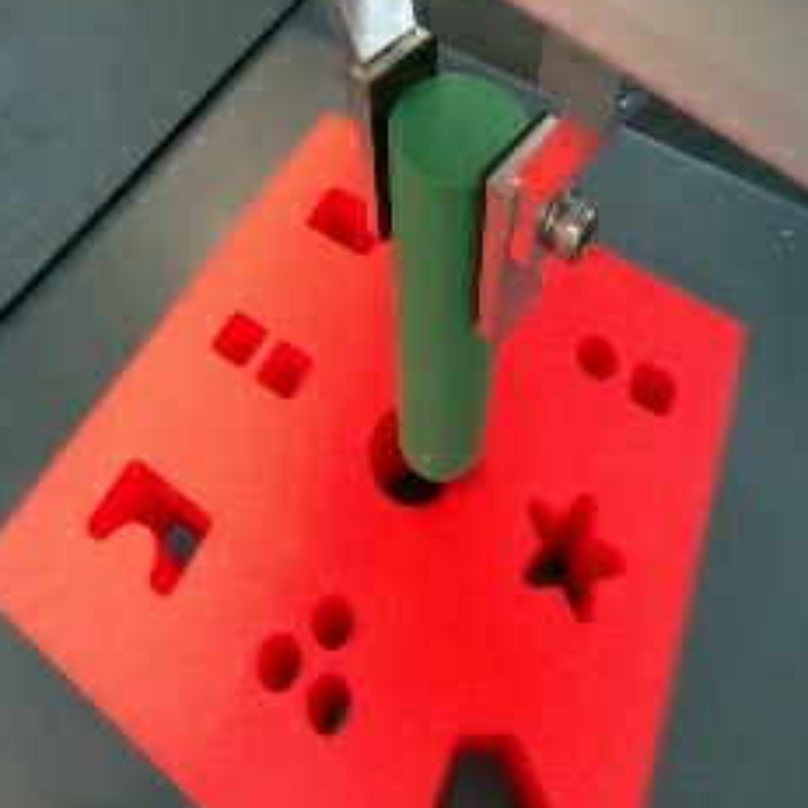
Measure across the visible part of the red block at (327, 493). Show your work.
True size: about 22.8 cm
Edge pixels: (114, 387), (674, 667)
Size in the image = sqrt((674 - 114)^2 + (667 - 387)^2) = 626 px
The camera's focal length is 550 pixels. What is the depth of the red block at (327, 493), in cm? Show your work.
Distance from the camera = focal length * true size / size in the image = 550 * 22.8 / 626 = 20.0 cm
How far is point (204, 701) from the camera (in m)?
0.176
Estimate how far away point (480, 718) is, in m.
0.176
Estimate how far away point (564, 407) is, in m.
0.225
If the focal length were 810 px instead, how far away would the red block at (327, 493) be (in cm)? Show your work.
Distance from the camera = focal length * true size / size in the image = 810 * 22.8 / 626 = 29.5 cm
